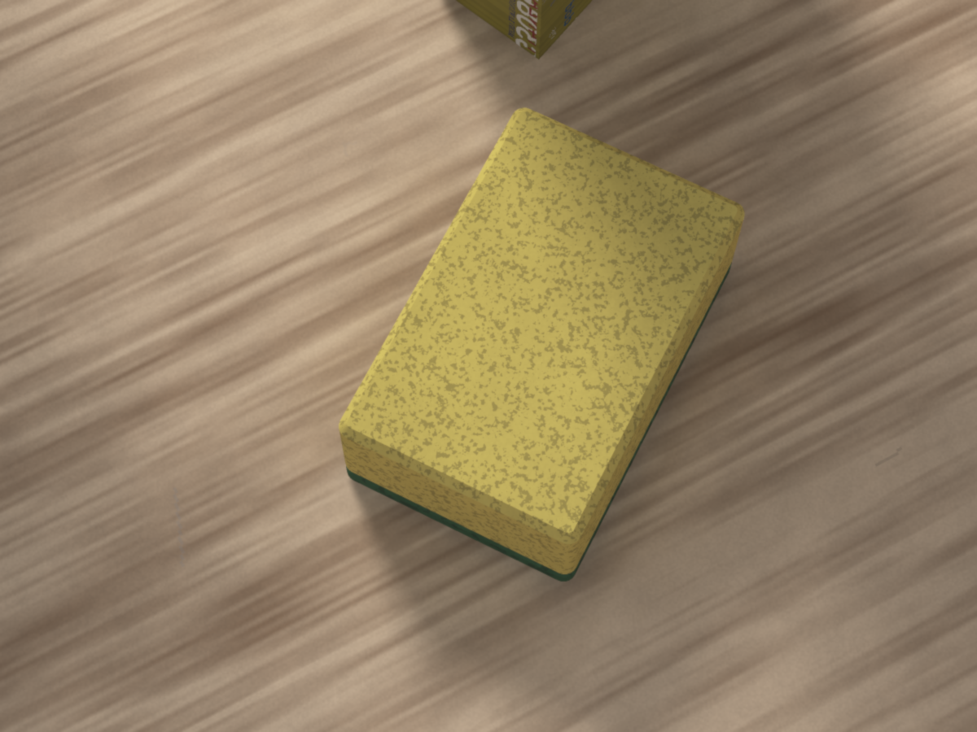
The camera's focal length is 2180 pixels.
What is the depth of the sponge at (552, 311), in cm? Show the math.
True span: about 10.2 cm
Opposite edges: (444, 524), (632, 155)
Apparent span = sqrt((632 - 444)^2 + (524 - 155)^2) = 414 px
Depth = focal length * true span / apparent span = 2180 * 10.2 / 414 = 53.7 cm
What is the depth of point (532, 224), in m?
0.529
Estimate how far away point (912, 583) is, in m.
0.535
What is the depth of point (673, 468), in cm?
54.5
